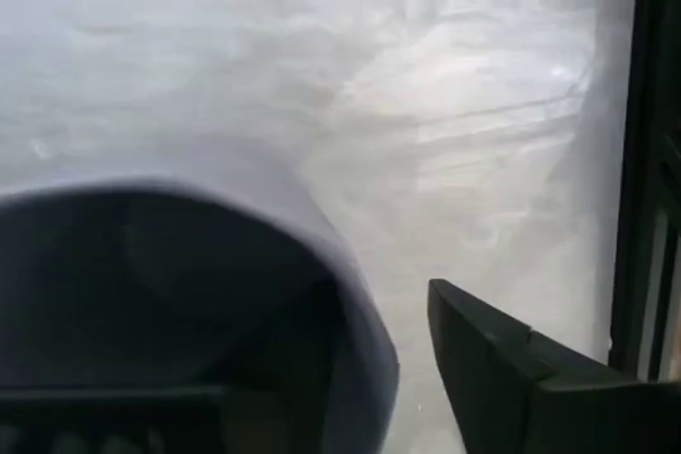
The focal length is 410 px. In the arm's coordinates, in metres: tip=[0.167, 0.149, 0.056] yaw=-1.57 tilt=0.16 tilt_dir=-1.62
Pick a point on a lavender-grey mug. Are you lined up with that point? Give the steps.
Lavender-grey mug: pixel (328, 290)
Going straight down, the gripper lands at: (353, 212)
Gap right in the picture: about -0.018 m
Gap up in the picture: about 0.009 m, ignoring height (the point only appears below the landing spot because of the viewpoint)
Picture right, in the arm's axes = (cos(yaw), sin(yaw)) = (cos(-1.57), sin(-1.57)) = (0.001, -1.000)
Picture up, in the arm's axes = (-sin(yaw), cos(yaw)) = (1.000, 0.001)
Move = gap right * picture right + gap up * picture up = -0.018 * (0.001, -1.000) + 0.009 * (1.000, 0.001) = (0.009, 0.018) m
Goal = tip + move = (0.167, 0.149) + (0.009, 0.018) = (0.176, 0.167) m
Length of the move = sqrt(0.009^2 + 0.018^2) = 0.02012 m
Lined up (within 0.02 m)? 0.02012 >= 0.02, so no
